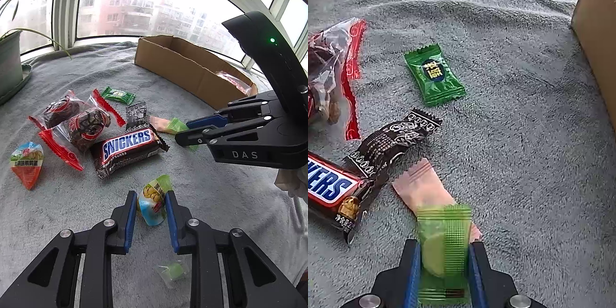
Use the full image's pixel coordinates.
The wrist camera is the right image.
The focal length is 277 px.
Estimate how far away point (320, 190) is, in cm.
12.2
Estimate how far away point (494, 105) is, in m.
0.16
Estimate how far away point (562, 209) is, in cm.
13.4
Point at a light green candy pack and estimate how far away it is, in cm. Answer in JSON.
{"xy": [444, 250], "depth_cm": 12.0}
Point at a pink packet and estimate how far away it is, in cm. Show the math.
Location: (423, 184)
Endpoints: (405, 203), (440, 180)
Apparent span = sqrt((440 - 405)**2 + (203 - 180)**2) = 42 px
True span ~ 2.1 cm
Depth = focal length * true span / apparent span = 277 * 2.1 / 42 = 13.9 cm
